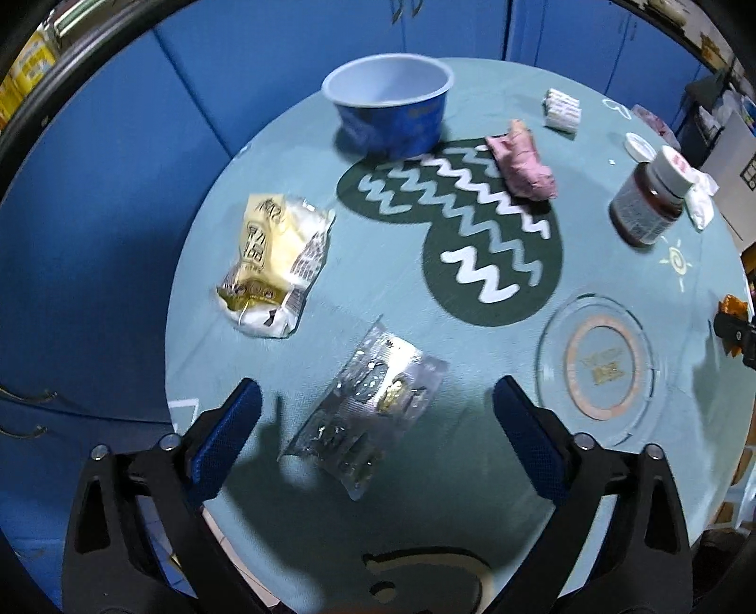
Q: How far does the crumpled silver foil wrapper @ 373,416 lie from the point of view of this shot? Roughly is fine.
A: About 13 centimeters.
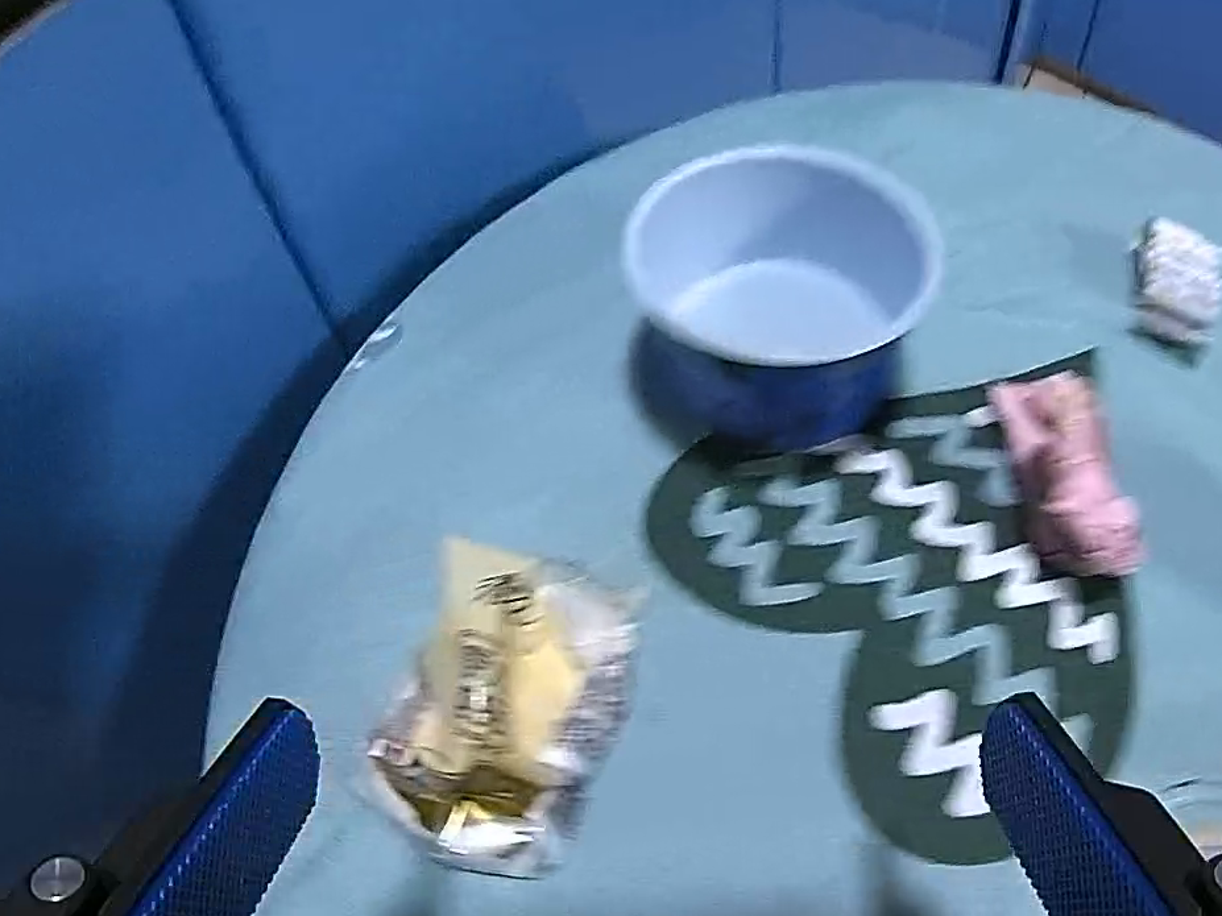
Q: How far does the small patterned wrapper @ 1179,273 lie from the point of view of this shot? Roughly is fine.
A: About 24 centimeters.
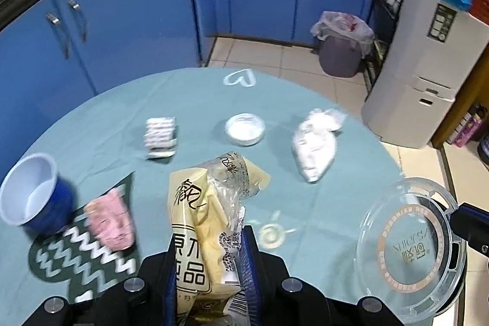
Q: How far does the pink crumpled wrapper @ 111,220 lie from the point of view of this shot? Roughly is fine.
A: About 23 centimeters.
